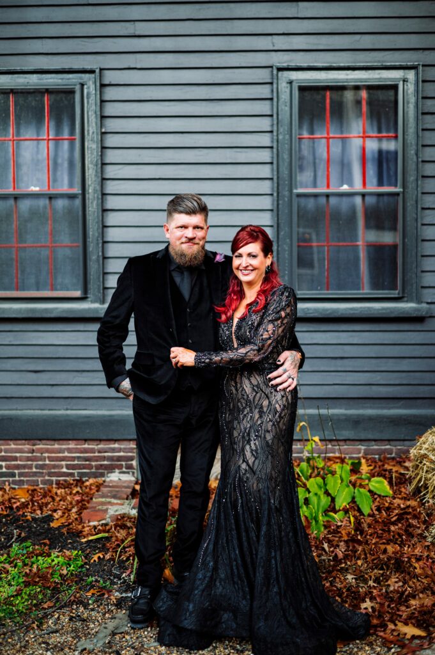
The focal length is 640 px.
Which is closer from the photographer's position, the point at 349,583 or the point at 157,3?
the point at 349,583

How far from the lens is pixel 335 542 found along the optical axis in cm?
423

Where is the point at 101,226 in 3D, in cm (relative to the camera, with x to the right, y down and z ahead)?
(-105, -91, 582)

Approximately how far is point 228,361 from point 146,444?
2.44 ft

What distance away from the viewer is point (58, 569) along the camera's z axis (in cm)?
406

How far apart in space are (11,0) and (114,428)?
3.95 meters

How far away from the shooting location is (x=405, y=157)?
5.73 meters

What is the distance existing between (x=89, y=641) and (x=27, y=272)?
356 centimetres

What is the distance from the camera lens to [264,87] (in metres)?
5.73

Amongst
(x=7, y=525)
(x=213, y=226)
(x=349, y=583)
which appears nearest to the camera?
(x=349, y=583)

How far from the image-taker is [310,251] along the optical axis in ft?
19.3

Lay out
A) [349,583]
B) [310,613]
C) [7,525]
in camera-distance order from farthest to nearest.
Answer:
1. [7,525]
2. [349,583]
3. [310,613]

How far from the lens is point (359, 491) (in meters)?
4.21

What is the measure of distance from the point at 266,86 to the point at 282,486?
3883mm

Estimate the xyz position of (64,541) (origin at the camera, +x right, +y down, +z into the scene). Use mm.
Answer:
(-1079, 1510, 4523)

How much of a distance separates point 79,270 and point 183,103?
1782mm

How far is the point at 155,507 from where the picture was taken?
137 inches

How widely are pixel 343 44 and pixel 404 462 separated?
3.76 m

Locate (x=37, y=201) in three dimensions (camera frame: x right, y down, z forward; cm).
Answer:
(-167, -116, 593)

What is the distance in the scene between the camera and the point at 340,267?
590 centimetres

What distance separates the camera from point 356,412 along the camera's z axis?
5824mm

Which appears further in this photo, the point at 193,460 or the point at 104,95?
the point at 104,95

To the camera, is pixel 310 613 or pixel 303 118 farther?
pixel 303 118
